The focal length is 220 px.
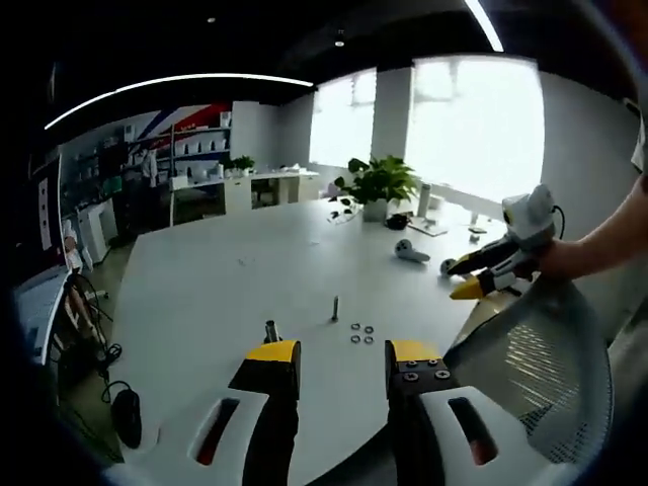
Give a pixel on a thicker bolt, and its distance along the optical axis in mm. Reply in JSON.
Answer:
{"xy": [270, 329], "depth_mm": 313}

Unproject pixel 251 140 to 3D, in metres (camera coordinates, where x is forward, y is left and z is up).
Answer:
(4.734, 2.315, 2.770)

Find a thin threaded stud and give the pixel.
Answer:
(334,309)

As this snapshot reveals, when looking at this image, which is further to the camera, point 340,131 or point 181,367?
point 340,131

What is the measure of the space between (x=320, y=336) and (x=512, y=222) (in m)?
0.366

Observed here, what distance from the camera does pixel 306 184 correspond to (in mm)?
3383

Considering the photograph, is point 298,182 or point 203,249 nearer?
point 203,249

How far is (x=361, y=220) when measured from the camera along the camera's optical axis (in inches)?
43.08

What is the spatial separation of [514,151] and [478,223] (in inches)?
51.19

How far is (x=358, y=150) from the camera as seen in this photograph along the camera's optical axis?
339.3 centimetres

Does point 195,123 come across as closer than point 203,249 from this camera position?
No

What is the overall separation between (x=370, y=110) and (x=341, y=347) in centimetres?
362.9

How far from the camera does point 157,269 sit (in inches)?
19.66

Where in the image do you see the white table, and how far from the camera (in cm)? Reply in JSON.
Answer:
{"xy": [233, 273], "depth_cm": 54.4}

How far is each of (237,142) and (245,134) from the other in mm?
308

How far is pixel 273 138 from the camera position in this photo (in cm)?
510.8

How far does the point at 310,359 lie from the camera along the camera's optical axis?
32.7cm

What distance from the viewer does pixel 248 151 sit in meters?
4.784

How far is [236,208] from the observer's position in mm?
2735

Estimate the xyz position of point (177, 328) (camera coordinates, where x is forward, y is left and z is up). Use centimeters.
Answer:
(32.7, 33.9, -16.9)

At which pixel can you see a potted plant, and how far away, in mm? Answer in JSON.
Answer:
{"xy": [381, 181], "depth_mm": 970}
